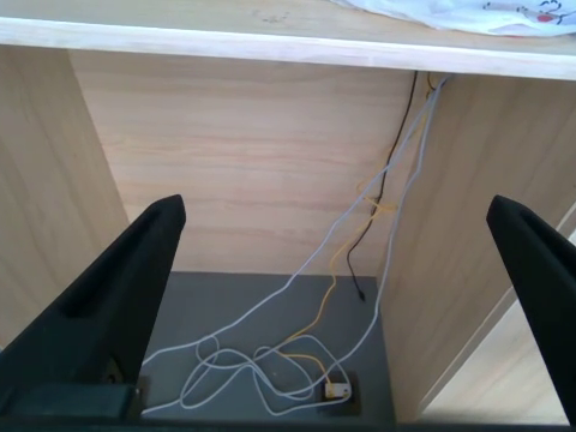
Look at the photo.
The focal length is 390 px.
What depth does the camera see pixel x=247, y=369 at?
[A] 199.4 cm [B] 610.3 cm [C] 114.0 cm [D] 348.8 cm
C
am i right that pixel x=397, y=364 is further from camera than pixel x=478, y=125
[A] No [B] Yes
B
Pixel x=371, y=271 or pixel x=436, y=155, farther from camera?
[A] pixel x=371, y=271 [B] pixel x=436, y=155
A
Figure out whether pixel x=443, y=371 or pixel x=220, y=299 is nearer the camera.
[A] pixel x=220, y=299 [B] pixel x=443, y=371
B
